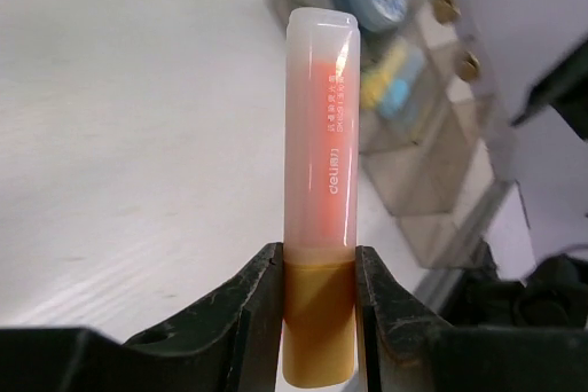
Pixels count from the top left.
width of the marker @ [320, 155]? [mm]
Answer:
It's about 22 millimeters across.
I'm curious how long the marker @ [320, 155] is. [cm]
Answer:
I'd say 11.0 centimeters.
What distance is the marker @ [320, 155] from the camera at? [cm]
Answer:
Around 12.7 centimeters.
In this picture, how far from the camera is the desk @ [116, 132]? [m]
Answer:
Close to 0.247 meters.
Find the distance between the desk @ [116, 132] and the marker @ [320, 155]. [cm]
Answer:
Just about 17.0 centimeters.
